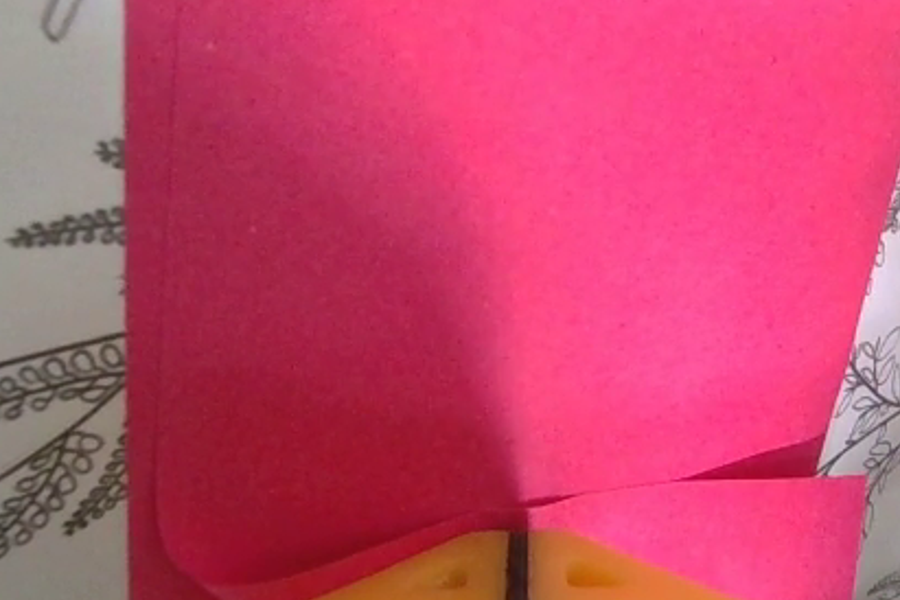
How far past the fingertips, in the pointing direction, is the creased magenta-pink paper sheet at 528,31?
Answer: 7 millimetres
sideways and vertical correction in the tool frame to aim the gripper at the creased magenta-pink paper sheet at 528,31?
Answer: right 1 millimetre; up 57 millimetres
